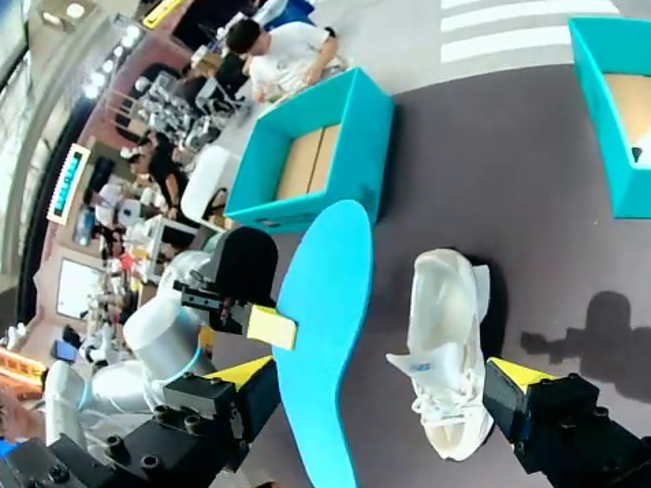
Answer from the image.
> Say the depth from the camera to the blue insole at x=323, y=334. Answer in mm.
183mm
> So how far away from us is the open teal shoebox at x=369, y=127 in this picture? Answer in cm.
51.9cm
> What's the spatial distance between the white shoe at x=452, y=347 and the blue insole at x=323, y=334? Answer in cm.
13.9cm
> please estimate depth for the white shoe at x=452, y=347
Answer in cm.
24.1cm
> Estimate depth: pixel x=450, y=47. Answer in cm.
153.9cm
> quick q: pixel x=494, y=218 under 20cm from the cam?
no
